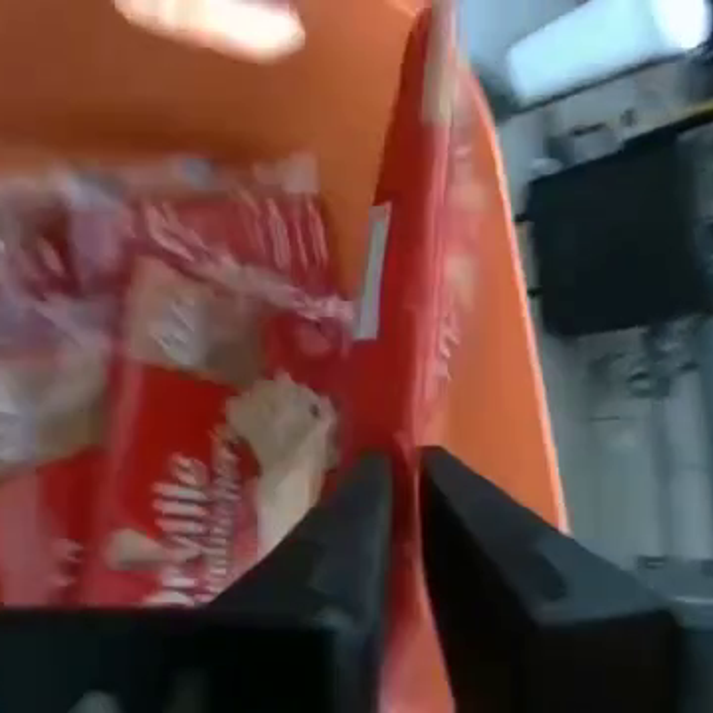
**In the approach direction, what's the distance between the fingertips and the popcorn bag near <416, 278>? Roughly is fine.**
1 cm or so.

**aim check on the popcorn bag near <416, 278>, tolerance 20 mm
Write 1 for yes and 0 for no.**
0

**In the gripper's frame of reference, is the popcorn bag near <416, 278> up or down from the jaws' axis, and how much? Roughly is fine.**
Move the gripper 3 cm up.

